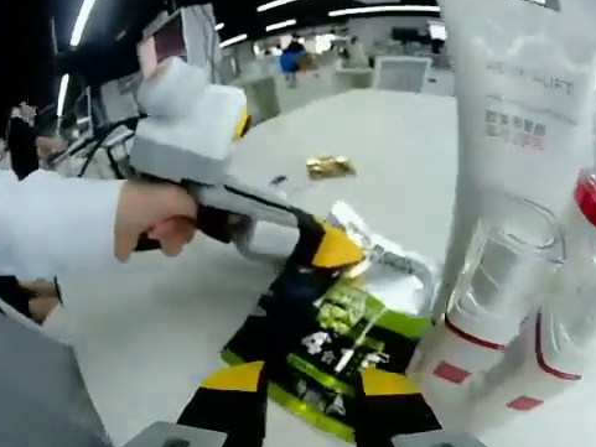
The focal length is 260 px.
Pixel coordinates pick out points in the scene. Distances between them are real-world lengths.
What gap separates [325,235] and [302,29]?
5.059 metres

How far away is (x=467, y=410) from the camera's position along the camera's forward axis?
0.101 meters

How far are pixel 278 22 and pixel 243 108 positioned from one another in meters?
5.137

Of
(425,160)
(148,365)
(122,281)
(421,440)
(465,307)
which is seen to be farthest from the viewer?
(425,160)

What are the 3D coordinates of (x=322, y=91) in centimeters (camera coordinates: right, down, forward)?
(24.3, -134.7, 240.7)

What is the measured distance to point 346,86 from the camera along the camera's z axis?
234.2 centimetres

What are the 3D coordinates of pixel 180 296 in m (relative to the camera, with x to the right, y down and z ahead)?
(-0.109, 0.065, 0.218)

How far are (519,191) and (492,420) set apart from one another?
0.136 m

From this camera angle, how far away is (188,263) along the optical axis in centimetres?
25.4

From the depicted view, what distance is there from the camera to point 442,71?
1.759 metres

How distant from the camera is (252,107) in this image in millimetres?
3307

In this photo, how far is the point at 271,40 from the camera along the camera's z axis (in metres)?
3.910

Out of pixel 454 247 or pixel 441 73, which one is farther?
pixel 441 73

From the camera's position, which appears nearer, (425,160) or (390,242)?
(390,242)

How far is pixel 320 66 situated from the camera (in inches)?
95.92

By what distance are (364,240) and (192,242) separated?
7.49 inches

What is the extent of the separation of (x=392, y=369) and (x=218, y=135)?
0.574ft

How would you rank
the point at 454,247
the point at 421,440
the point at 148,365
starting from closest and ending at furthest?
the point at 421,440
the point at 454,247
the point at 148,365

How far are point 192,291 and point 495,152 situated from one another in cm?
23.9

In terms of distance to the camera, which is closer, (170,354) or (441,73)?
(170,354)

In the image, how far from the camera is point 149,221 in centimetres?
15.3

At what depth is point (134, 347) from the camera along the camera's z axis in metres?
0.174

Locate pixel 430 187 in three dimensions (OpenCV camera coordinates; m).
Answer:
(0.166, -0.048, 0.299)
